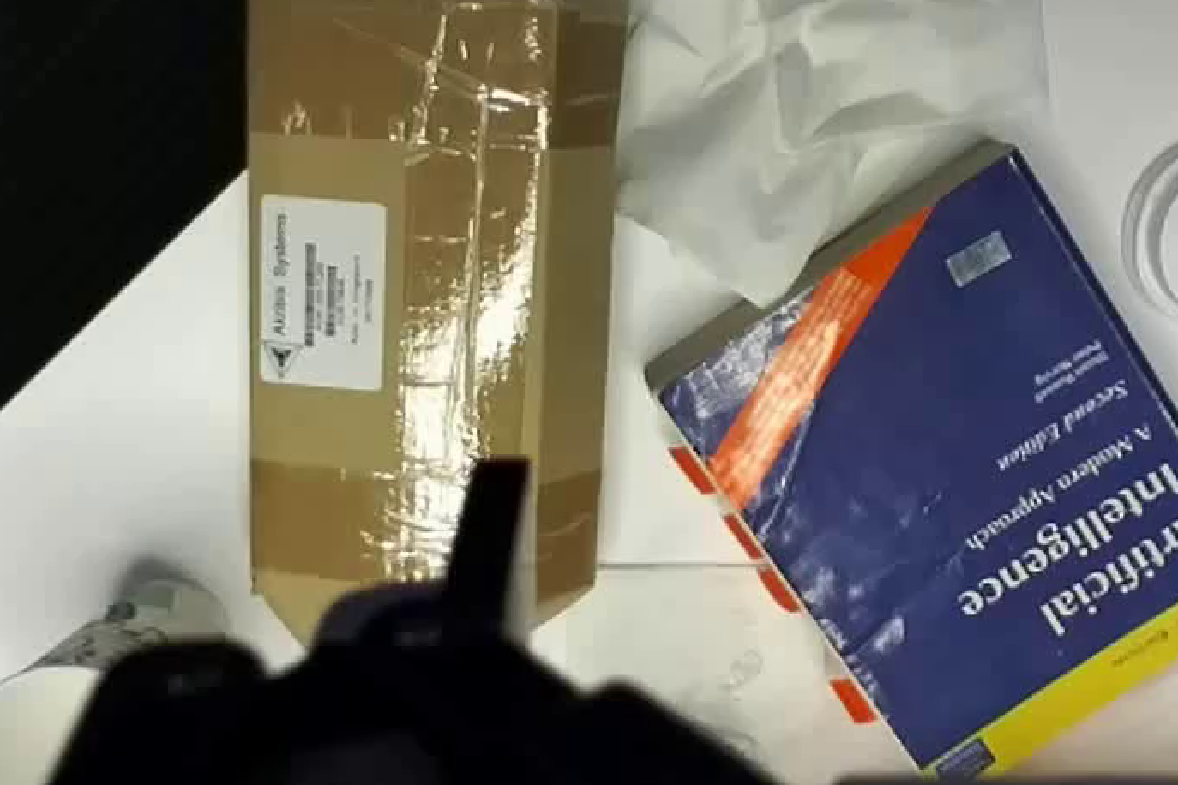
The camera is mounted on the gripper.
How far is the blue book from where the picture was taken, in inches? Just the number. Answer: 21.2
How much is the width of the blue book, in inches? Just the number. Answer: 7.0
